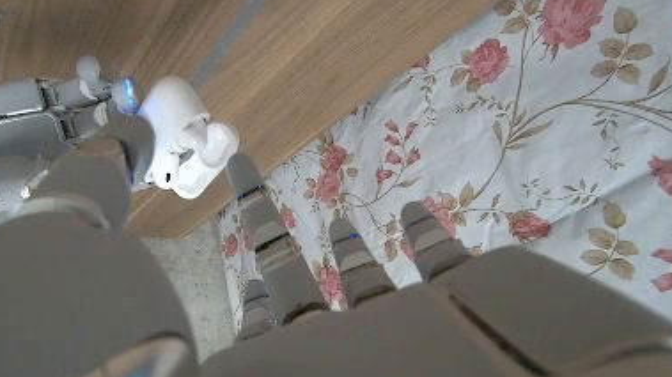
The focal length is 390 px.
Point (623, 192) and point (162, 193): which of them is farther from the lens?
Point (162, 193).

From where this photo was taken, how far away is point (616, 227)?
Approximately 0.465 m.

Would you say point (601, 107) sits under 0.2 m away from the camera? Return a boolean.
False

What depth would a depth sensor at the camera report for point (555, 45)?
Approximately 0.513 m.

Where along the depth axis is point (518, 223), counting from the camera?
Approximately 0.521 m.

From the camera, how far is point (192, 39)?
Approximately 0.430 m.

